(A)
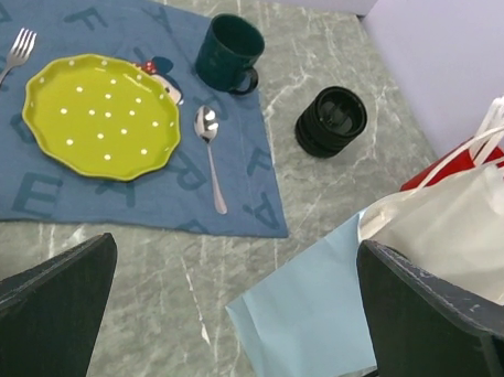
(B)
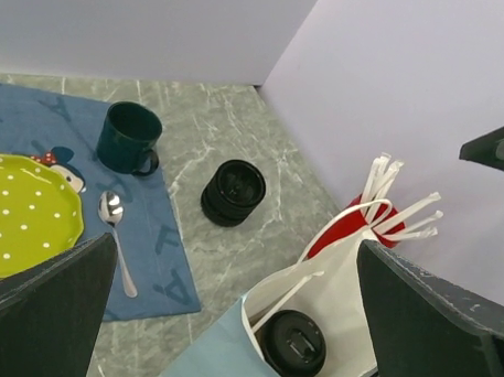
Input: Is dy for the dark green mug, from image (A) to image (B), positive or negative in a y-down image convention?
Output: positive
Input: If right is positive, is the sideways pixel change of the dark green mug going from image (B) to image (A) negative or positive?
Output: positive
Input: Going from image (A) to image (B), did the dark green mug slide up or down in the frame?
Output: down
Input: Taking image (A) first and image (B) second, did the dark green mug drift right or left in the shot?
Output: left
